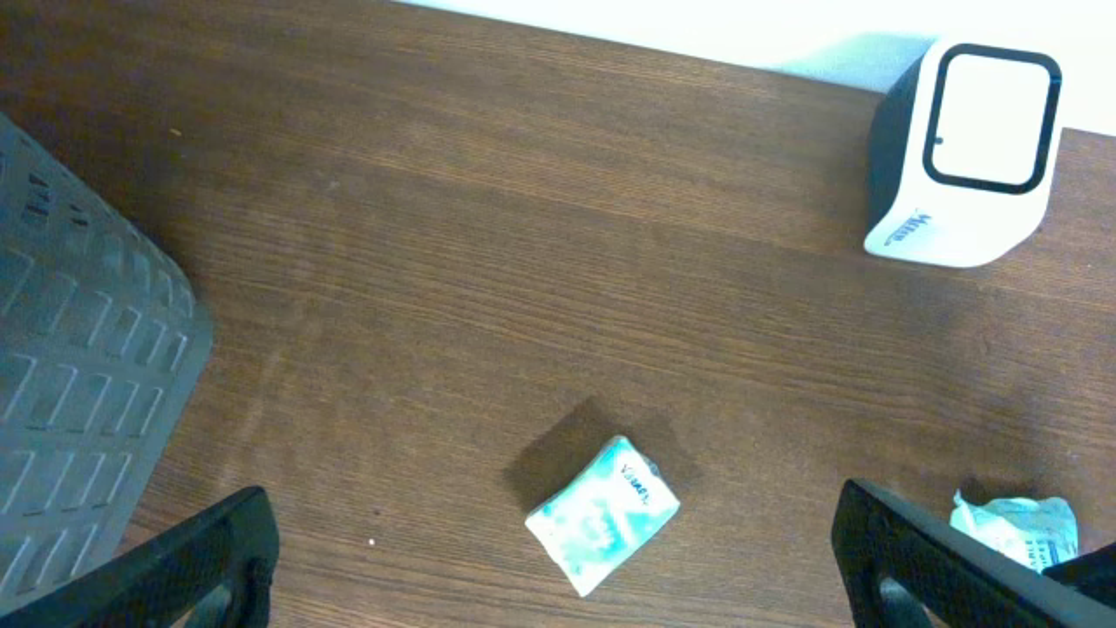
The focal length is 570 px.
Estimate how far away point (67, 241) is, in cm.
23.2
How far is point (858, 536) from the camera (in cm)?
8.7
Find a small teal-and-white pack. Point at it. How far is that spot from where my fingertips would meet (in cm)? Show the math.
Where the fingertips would meet: at (553, 515), depth ≈ 9.5 cm
Small teal-and-white pack: at (605, 513), depth ≈ 31.7 cm
Forward = object depth − fingertip depth = 31.7 − 9.5 = 22.2 cm
Right of the fingertips ≈ 2.7 cm
Down from the fingertips ≈ 7.7 cm
Straight-line distance = √(forward² + right² + down²) = √(22.2² + 2.7² + 7.7²) = 23.7 cm
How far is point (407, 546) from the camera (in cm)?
33.5
